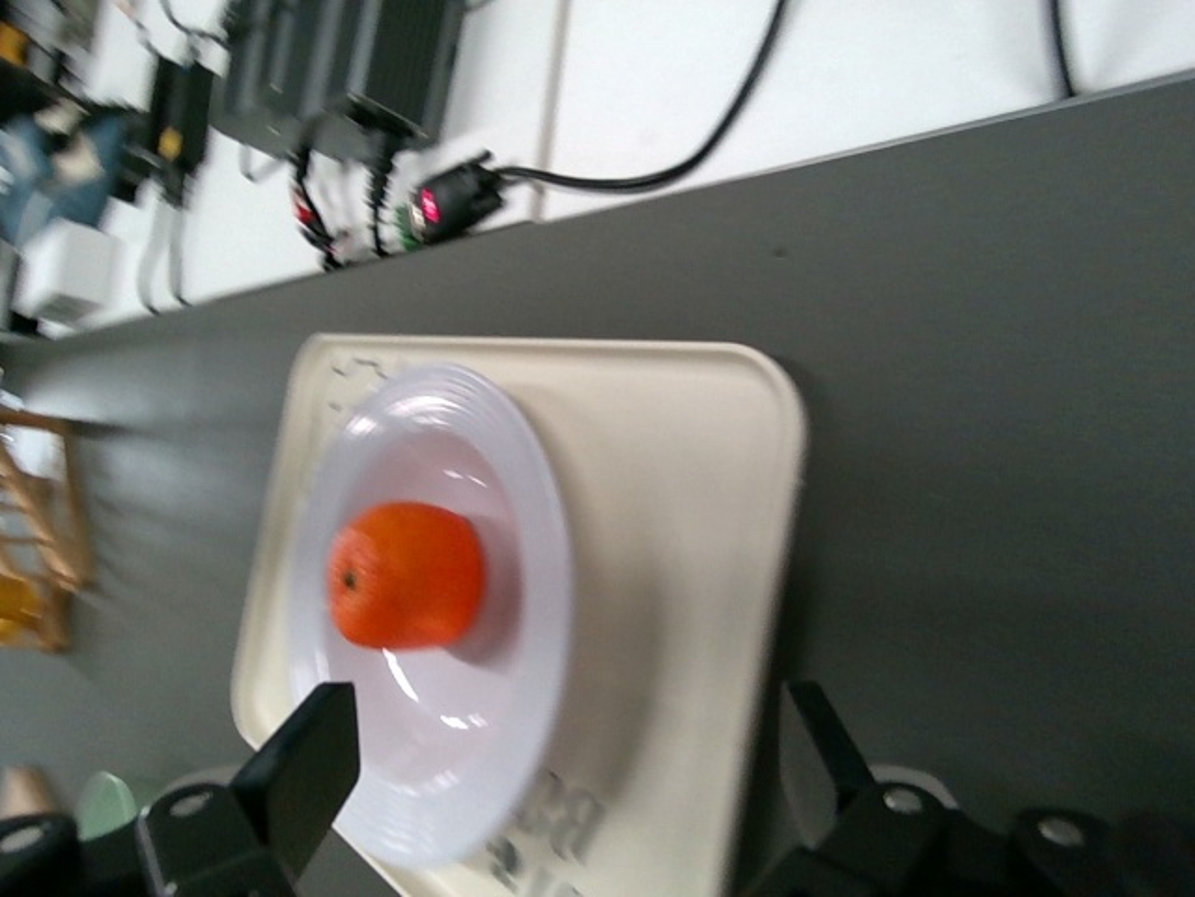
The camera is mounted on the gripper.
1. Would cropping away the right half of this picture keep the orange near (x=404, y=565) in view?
Yes.
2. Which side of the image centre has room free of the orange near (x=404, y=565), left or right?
Right.
